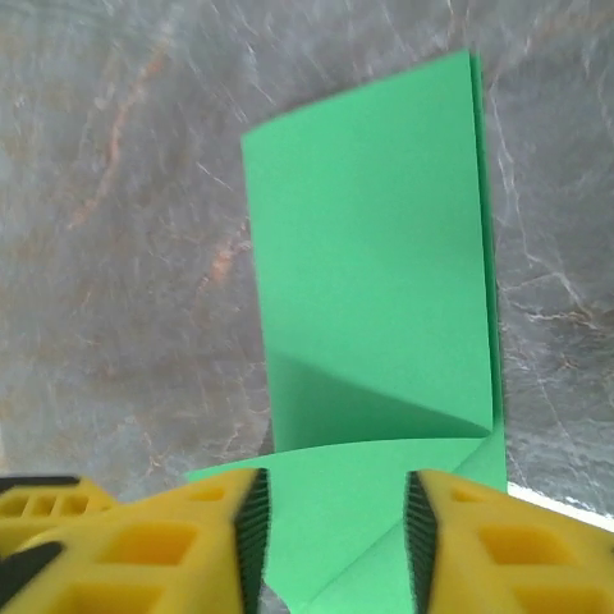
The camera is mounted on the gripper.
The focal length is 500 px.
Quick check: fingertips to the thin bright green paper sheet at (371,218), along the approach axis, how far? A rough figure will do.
Close to 8 centimeters.

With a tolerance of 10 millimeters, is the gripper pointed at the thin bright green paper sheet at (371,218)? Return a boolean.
False

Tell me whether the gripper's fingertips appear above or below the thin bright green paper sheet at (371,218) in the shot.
In the shot, the gripper's fingertips are below the thin bright green paper sheet at (371,218).

